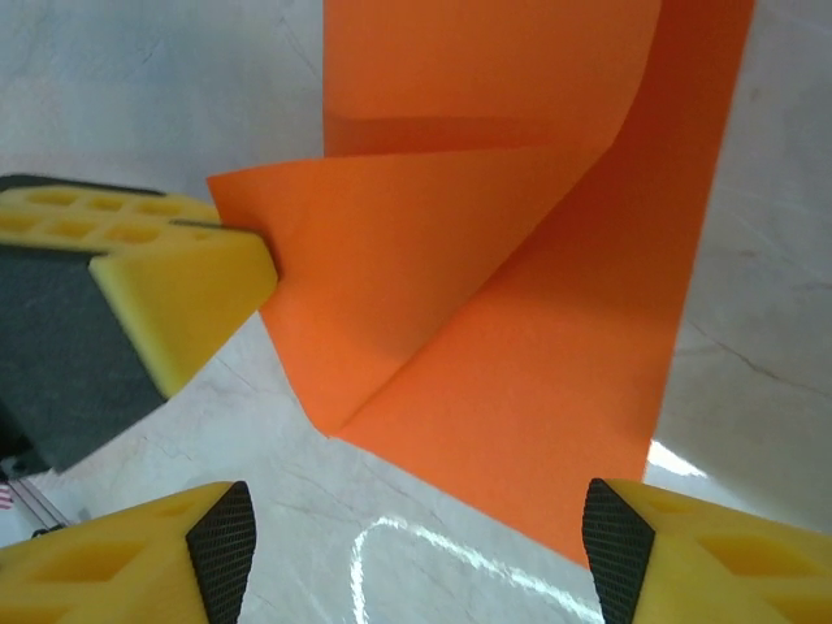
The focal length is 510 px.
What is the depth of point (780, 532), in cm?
6.8
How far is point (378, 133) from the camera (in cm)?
12.7
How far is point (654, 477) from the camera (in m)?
0.105
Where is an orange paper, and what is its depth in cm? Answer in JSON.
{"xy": [484, 247], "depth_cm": 10.9}
